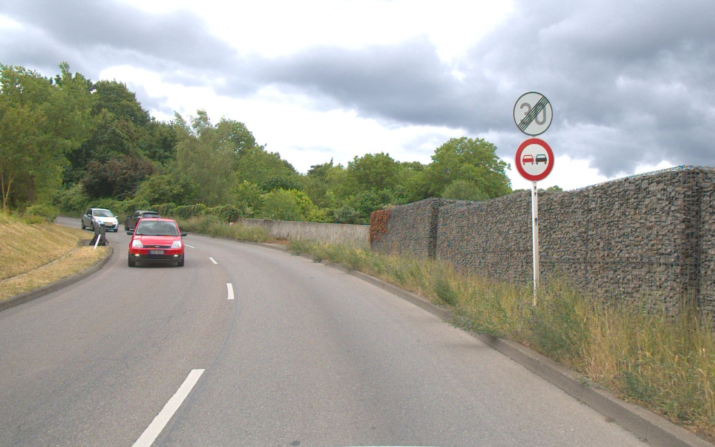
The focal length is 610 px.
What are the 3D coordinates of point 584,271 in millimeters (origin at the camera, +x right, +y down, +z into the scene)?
(3243, 652, 8690)

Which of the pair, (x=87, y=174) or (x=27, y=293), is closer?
(x=27, y=293)

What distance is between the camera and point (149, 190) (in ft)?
192

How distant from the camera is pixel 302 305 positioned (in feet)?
37.6

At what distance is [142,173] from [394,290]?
54470mm

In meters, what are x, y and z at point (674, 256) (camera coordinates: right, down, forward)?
(3.54, 0.35, 6.78)

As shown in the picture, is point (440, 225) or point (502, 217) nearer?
point (502, 217)

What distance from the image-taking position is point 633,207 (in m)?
7.62

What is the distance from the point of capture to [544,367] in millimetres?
6356

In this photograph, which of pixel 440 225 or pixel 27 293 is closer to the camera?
pixel 27 293

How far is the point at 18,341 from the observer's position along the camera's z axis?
26.1 ft

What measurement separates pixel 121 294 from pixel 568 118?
939cm

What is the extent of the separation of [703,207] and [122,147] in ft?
256

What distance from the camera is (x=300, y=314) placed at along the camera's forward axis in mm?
10307

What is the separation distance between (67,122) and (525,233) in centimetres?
2899

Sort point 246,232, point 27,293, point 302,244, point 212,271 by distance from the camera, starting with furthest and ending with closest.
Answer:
point 246,232 > point 302,244 > point 212,271 > point 27,293

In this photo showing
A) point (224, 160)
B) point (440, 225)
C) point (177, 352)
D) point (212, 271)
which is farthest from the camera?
point (224, 160)

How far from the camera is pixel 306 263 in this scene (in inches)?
863

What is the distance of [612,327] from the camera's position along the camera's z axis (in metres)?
5.99

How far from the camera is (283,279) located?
16.1 meters

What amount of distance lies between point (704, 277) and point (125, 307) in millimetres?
9195

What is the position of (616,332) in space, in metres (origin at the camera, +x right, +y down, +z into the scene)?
(2.45, 0.98, 5.77)

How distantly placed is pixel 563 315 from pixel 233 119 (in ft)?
191
